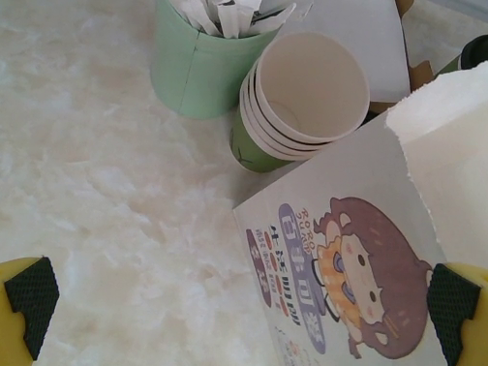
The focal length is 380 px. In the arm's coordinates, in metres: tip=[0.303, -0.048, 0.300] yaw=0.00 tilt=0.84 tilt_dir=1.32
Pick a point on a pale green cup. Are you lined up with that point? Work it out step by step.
Pale green cup: at (199, 70)
Spot straight below the gripper: (157, 280)
Gap right in the picture ~ 0.014 m
Gap up in the picture ~ 0.162 m
Picture right, in the arm's axes = (cos(yaw), sin(yaw)) = (cos(0.00), sin(0.00)) = (1.000, 0.000)
Picture up, in the arm's axes = (-sin(yaw), cos(yaw)) = (0.000, 1.000)
Move = gap right * picture right + gap up * picture up = 0.014 * (1.000, 0.000) + 0.162 * (0.000, 1.000) = (0.014, 0.162) m
Target = tip + move = (0.303, -0.048) + (0.014, 0.162) = (0.317, 0.114) m
Distance to move = sqrt(0.014**2 + 0.162**2) = 0.163 m
Lined up (within 0.02 m)? 0.163 >= 0.02, so no
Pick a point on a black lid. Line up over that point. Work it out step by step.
Black lid: at (485, 47)
Spot straight below the gripper: (157, 280)
Gap right in the picture ~ 0.301 m
Gap up in the picture ~ 0.224 m
Picture right, in the arm's axes = (cos(yaw), sin(yaw)) = (cos(0.00), sin(0.00)) = (1.000, 0.000)
Picture up, in the arm's axes = (-sin(yaw), cos(yaw)) = (0.000, 1.000)
Move = gap right * picture right + gap up * picture up = 0.301 * (1.000, 0.000) + 0.224 * (0.000, 1.000) = (0.301, 0.224) m
Target = tip + move = (0.303, -0.048) + (0.301, 0.224) = (0.604, 0.176) m
Distance to move = sqrt(0.301**2 + 0.224**2) = 0.375 m
Lined up to begin with (within 0.02 m)? 0.375 >= 0.02, so no
